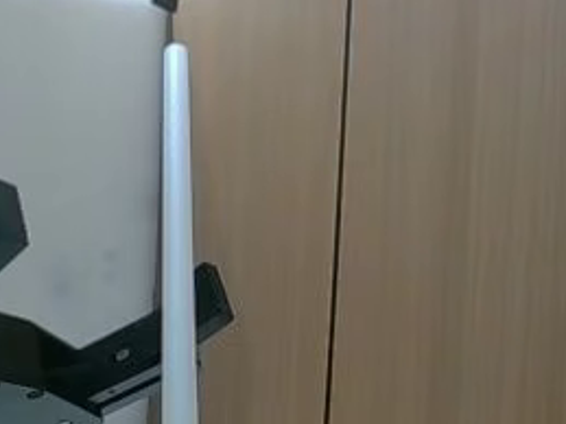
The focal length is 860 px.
Depth estimate for the surface at 256,289, please.
[1] 0.491m [2] 0.723m [3] 0.226m [4] 0.333m
=> [2] 0.723m
how far away is the surface at 256,289 from the surface at 84,95
[1] 0.307m [2] 0.116m [3] 0.188m
=> [1] 0.307m
Along the viewing direction, how far away is the surface at 387,9?
[1] 2.548m [2] 0.604m [3] 1.241m [4] 5.231m
=> [2] 0.604m
What's farther from the viewpoint: the surface at 285,95 or the surface at 84,95?
[1] the surface at 84,95 [2] the surface at 285,95
=> [1] the surface at 84,95
